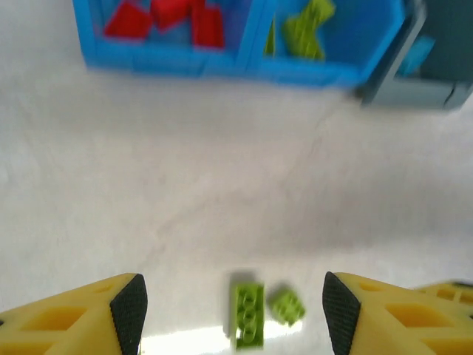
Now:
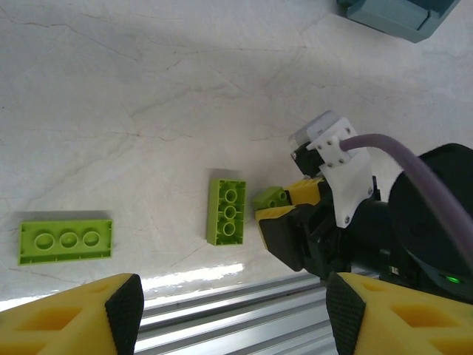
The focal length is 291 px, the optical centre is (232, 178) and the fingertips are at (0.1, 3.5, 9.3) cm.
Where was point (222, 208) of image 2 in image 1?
[241, 312]
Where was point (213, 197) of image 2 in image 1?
[232, 302]
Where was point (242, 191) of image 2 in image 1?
[260, 293]
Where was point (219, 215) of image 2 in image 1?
[239, 319]
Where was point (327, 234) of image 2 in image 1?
out of view
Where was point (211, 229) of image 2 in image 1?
[232, 333]
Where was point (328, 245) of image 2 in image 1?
out of view
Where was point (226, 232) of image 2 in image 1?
[247, 335]
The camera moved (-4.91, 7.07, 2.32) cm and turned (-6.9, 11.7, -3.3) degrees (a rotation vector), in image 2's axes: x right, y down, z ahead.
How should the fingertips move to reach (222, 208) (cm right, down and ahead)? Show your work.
In image 1: (241, 312)
Lens distortion: small
Corrected for the turn = (241, 312) rotated by (6.9, -11.7, 3.3) degrees = (175, 272)
Disparity in y = 272 - 208 = 64 px
Pixels from centre = 272 - 178 = 94 px
Depth = (focal length * move down - pixels from centre * move ahead) / disparity = (291 * 7.07 - 94 * 2.32) / 64 = (2057.37 - 218.08) / 64 = 1839.29 / 64 = 28.7 cm
Right of the camera = (x - centre x) * depth / focal length = (222 - 232) * 28.7 / 291 = -1.0 cm
Down from the camera = (y - centre y) * depth / focal length = (208 - 178) * 28.7 / 291 = 3.0 cm
From the fingertips = (right, down, depth) - fingertips = (-1.0, 3.0, 28.7) - (0.1, 3.5, 9.3) = (-1.1, -0.5, 19.4) cm
Between the fingers? no
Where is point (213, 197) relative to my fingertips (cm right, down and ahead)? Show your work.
In image 1: (232, 302)
Lens distortion: small
Corrected for the turn = (232, 302) rotated by (6.9, -11.7, 3.3) degrees = (167, 263)
Disparity in y = 263 - 197 = 66 px
Pixels from centre = 263 - 178 = 85 px
Depth = (focal length * move down - pixels from centre * move ahead) / disparity = (291 * 7.07 - 85 * 2.32) / 66 = (2057.37 - 197.2) / 66 = 1860.17 / 66 = 28.2 cm
Right of the camera = (x - centre x) * depth / focal length = (213 - 232) * 28.2 / 291 = -1.8 cm
Down from the camera = (y - centre y) * depth / focal length = (197 - 178) * 28.2 / 291 = 1.8 cm
From the fingertips = (right, down, depth) - fingertips = (-1.8, 1.8, 28.2) - (0.1, 3.5, 9.3) = (-1.9, -1.7, 18.9) cm
Between the fingers? no
